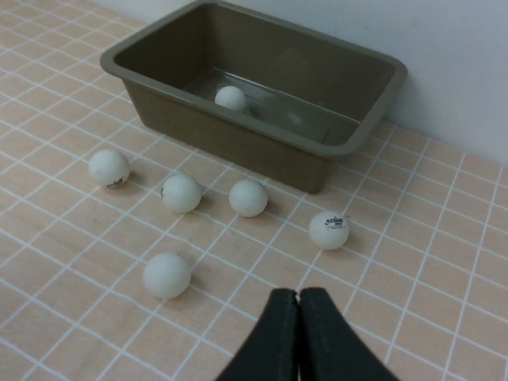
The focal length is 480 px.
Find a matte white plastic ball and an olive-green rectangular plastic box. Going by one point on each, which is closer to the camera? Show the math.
Matte white plastic ball: at (168, 269), depth ≈ 40.4 cm
Olive-green rectangular plastic box: at (330, 81), depth ≈ 64.0 cm
Compare the depths: 40.4 < 64.0
Closer: matte white plastic ball
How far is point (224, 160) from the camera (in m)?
0.565
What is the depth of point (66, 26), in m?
0.746
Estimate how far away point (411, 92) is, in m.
0.625
